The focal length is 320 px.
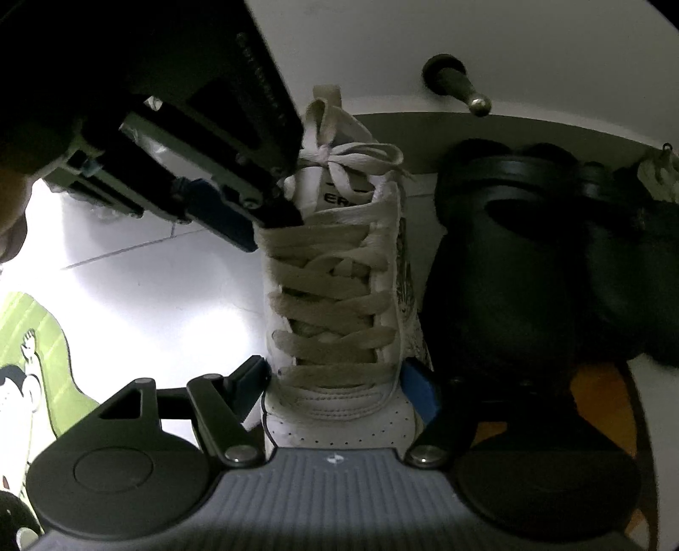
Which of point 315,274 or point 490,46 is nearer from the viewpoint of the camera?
point 315,274

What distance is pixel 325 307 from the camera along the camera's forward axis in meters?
0.121

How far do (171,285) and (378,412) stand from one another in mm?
212

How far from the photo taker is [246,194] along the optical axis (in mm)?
111

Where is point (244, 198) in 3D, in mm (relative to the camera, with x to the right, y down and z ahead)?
(-39, -35, 115)

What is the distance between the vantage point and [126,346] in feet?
0.731

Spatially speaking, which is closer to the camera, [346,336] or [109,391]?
[346,336]

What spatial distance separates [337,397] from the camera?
0.122m

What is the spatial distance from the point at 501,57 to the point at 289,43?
0.565ft

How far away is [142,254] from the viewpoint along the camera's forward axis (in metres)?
0.260

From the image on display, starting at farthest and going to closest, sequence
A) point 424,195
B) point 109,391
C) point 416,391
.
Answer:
point 424,195
point 109,391
point 416,391

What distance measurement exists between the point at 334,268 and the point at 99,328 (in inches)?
9.99

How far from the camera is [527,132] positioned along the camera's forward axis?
0.822 ft

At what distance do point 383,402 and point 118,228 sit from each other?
1.064 feet

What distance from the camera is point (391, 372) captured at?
0.125m

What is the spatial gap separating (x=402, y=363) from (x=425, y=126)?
0.693ft

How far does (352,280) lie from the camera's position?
121mm

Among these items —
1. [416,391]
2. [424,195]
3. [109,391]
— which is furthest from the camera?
[424,195]

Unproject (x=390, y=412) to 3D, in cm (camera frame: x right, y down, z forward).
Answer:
(2.0, 5.2, 12.5)

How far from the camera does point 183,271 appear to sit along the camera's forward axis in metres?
0.252

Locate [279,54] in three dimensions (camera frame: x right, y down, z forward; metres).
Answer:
(-0.045, -0.165, 0.173)

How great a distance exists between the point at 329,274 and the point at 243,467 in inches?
3.15
